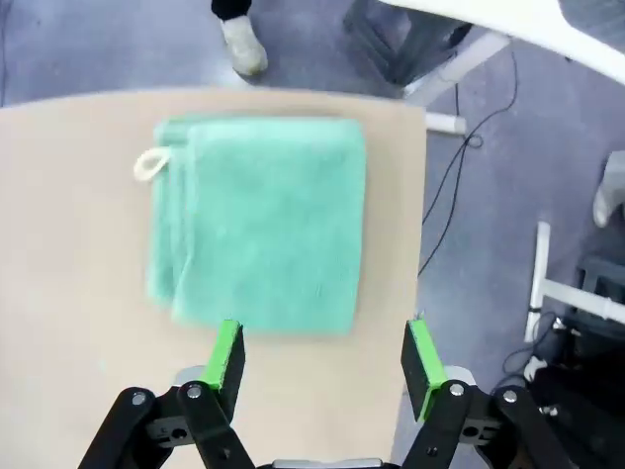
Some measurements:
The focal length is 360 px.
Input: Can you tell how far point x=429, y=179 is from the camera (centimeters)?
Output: Its depth is about 122.5 cm.
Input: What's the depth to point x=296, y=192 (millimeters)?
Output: It's about 282 mm away.
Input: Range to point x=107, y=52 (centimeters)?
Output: About 111.1 cm from the camera.
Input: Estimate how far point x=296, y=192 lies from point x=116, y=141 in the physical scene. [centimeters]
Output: Best guess: 18.2 cm.
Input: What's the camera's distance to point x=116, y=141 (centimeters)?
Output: Close to 29.7 cm.
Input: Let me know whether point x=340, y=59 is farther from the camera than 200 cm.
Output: nope
